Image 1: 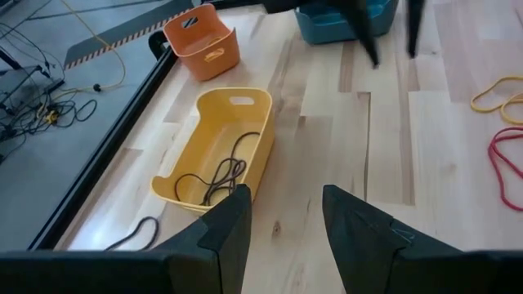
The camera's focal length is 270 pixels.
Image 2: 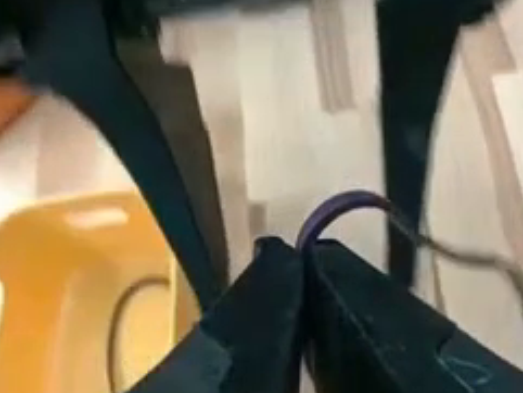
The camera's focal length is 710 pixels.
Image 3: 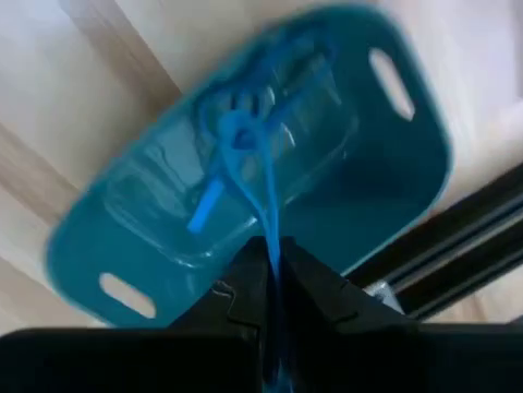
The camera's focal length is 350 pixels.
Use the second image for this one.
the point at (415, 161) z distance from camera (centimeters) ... 16
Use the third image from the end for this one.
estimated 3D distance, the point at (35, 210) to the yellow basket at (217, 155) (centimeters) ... 189
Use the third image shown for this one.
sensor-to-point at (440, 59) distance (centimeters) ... 19
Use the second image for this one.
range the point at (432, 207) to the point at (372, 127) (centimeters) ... 5
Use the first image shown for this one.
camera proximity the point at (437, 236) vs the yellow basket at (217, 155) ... point at (437, 236)
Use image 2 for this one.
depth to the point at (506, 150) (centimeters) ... 33
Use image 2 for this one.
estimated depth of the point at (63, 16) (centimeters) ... 17
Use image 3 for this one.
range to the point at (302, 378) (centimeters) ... 8
